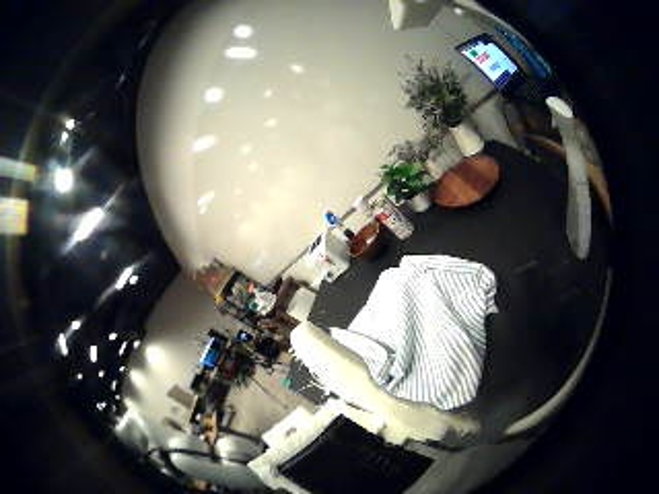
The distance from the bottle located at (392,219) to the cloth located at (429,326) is 38.1 centimeters.
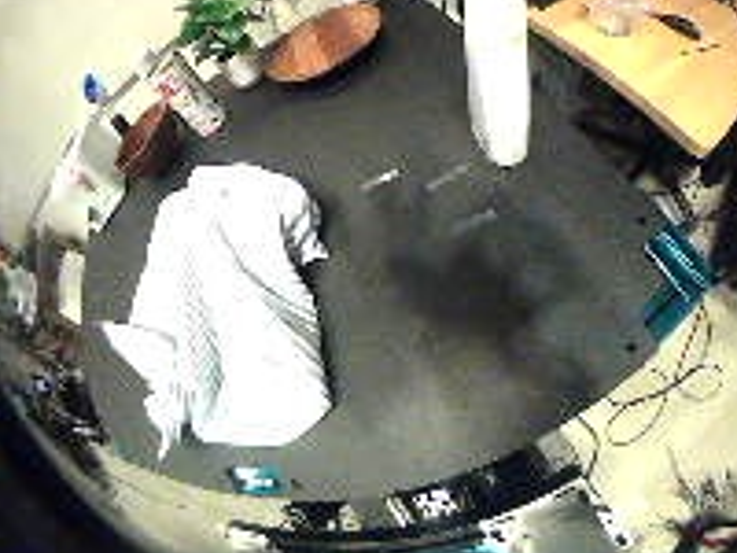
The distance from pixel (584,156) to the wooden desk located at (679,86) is 25.5 centimeters.
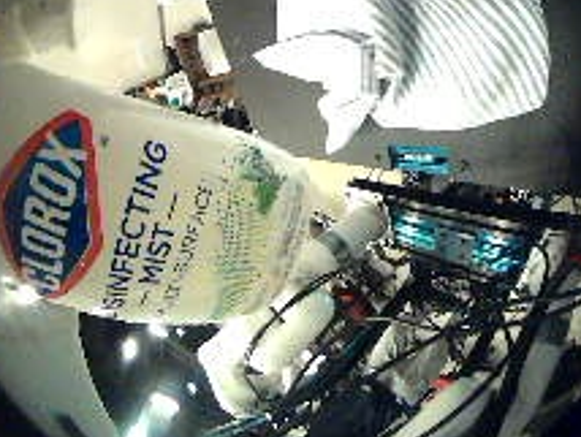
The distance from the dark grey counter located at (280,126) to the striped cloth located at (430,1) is 46.7 centimeters.
